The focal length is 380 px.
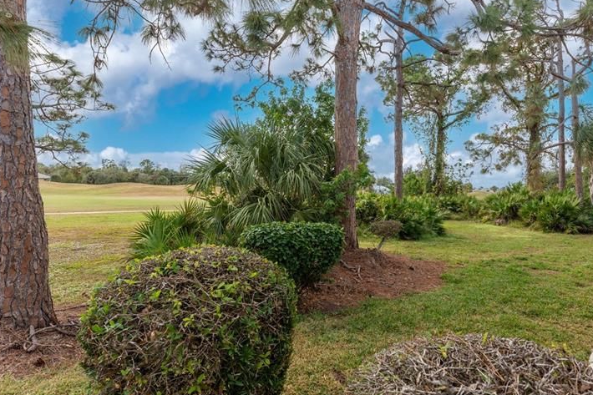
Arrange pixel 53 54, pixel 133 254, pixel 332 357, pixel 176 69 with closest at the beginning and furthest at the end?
pixel 53 54 → pixel 332 357 → pixel 176 69 → pixel 133 254

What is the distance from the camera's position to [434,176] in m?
16.9

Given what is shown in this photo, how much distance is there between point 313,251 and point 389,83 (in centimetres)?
1345

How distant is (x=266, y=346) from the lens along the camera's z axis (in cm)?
173

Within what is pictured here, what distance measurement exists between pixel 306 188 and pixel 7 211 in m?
3.39

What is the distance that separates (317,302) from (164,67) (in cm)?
343

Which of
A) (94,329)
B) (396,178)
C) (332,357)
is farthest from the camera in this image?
(396,178)

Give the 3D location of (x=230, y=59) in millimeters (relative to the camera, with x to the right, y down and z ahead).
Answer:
(-1216, -2637, 7244)

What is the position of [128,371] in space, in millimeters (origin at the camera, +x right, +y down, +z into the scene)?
(-645, 674, 1568)

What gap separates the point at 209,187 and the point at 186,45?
2.10m

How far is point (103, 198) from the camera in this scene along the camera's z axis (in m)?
21.4

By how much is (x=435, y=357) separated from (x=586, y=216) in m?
13.0

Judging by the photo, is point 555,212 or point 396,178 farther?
point 396,178

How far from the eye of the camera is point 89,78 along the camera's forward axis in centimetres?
527

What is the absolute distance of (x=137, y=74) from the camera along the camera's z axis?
5751mm

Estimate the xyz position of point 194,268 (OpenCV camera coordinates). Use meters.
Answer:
(-0.48, 0.34, 1.88)

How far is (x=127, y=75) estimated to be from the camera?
555cm

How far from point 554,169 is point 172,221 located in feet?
72.5

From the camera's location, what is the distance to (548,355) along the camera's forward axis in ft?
3.93

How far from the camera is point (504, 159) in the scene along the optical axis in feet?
63.3

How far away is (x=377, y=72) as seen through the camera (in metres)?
14.6

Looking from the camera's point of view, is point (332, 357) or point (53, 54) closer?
point (53, 54)

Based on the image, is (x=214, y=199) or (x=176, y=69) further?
(x=214, y=199)
